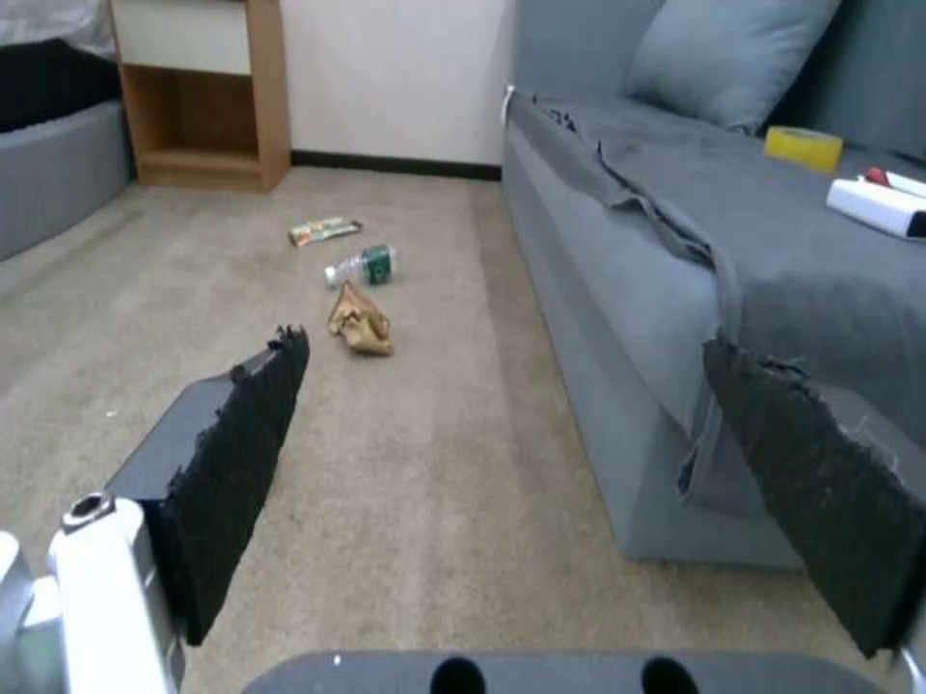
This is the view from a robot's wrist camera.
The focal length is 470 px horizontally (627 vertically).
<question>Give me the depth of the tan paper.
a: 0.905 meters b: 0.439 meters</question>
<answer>a</answer>
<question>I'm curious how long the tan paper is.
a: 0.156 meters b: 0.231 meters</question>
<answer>a</answer>
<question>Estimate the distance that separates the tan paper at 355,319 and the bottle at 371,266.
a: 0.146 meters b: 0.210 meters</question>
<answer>b</answer>
